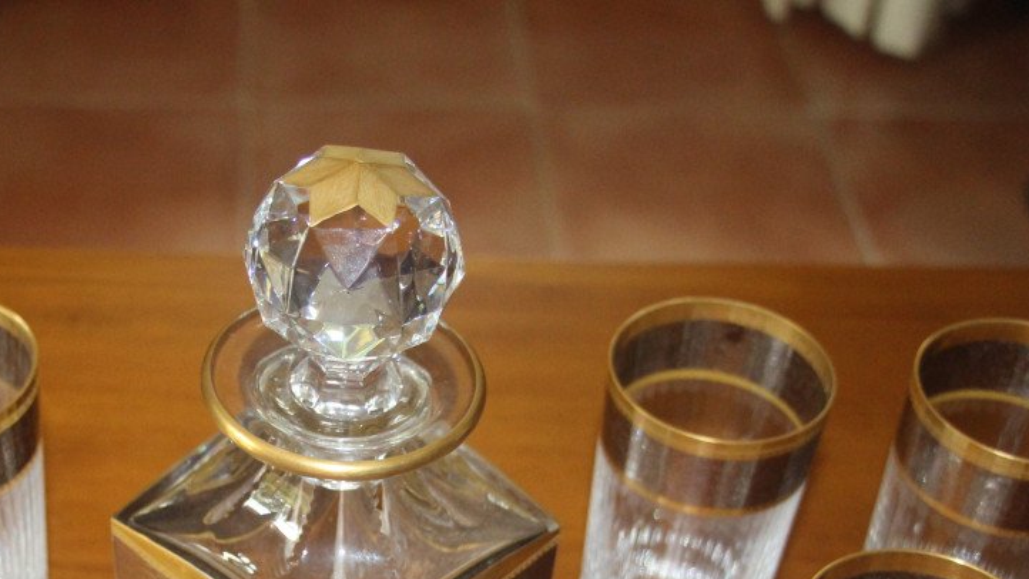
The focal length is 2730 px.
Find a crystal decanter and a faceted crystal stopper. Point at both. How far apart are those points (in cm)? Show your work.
Crystal decanter: at (332, 572), depth ≈ 70.0 cm
Faceted crystal stopper: at (352, 257), depth ≈ 65.9 cm
Offset in the image plane ≈ 7.6 cm
Depth offset = 70.0 - 65.9 = 4.1 cm
Distance = √(offset in the image plane² + depth offset²) = √(7.6² + 4.1²) = 8.6 cm
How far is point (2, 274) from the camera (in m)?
0.92
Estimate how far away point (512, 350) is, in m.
0.90
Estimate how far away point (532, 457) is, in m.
0.87
